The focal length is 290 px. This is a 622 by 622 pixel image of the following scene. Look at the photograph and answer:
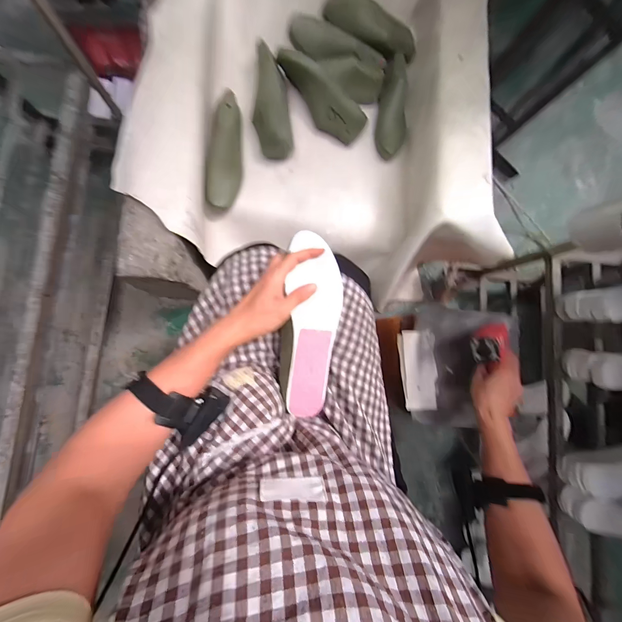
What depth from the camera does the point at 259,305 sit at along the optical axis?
1.168 ft

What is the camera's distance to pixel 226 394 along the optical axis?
387 millimetres

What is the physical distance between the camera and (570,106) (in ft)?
3.634

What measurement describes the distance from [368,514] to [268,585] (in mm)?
99

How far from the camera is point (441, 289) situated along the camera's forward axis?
0.960 metres

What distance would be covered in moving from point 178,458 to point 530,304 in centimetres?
117.5

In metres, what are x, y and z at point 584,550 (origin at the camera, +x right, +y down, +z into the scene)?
(0.588, 0.514, 0.632)

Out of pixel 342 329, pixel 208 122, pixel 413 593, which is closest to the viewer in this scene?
pixel 413 593

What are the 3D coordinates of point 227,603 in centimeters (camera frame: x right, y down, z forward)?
(-5.1, 17.8, 18.0)

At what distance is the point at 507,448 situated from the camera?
463 millimetres

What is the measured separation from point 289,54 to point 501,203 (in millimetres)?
944

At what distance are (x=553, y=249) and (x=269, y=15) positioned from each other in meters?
0.854

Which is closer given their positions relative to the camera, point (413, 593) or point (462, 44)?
point (413, 593)

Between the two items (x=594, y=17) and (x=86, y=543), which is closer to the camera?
(x=86, y=543)

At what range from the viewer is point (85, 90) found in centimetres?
60.7

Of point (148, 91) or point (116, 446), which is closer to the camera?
point (116, 446)

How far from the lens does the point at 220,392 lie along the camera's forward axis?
1.266ft

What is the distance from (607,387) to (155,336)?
3.630 feet

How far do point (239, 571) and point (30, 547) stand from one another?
0.174 meters

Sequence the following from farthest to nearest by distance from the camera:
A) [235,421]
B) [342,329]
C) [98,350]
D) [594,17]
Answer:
[594,17] > [98,350] > [342,329] > [235,421]

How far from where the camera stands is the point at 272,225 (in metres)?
0.735

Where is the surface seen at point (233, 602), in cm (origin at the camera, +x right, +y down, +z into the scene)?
(-4.8, 17.9, 18.0)

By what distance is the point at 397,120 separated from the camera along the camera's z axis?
2.580 ft
